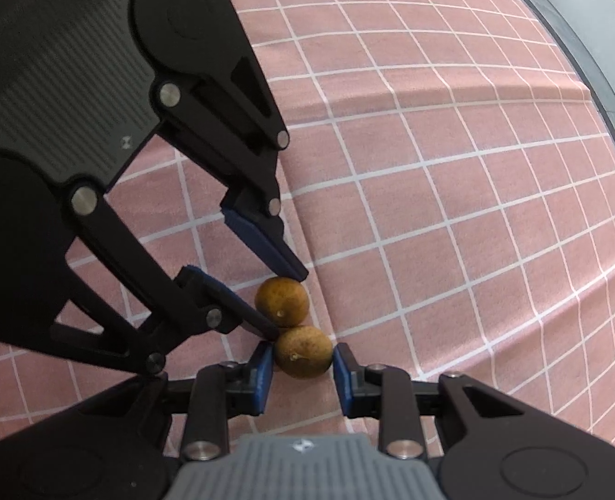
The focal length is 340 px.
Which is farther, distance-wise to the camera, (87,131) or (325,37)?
(325,37)

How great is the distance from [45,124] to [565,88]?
0.380m

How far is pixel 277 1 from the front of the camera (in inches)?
8.55

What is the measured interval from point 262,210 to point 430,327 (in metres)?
0.112

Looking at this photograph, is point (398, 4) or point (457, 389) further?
point (398, 4)

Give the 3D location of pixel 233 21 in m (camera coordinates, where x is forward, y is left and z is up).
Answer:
(0.103, 0.026, 0.083)

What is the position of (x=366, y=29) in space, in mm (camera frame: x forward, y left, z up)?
(220, -44, 167)

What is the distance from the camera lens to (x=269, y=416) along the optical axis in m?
0.161

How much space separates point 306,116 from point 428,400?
0.167 meters

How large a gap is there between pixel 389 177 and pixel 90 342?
172mm

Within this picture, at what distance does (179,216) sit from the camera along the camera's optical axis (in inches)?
6.95

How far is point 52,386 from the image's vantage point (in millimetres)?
148

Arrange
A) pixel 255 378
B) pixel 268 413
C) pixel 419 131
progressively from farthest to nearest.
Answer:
pixel 419 131
pixel 268 413
pixel 255 378

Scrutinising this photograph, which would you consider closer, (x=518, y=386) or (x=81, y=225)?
(x=81, y=225)

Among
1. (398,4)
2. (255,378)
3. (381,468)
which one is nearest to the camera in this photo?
(381,468)

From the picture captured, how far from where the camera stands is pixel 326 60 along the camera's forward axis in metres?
0.208

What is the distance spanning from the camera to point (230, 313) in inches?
5.07

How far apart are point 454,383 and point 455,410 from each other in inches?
0.63

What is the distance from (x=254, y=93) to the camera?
123 mm

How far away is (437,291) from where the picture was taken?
0.185m

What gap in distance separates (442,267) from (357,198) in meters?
0.063

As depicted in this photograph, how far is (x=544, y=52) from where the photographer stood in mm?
250

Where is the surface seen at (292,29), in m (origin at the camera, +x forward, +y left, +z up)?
(0.212, 0.010, 0.159)
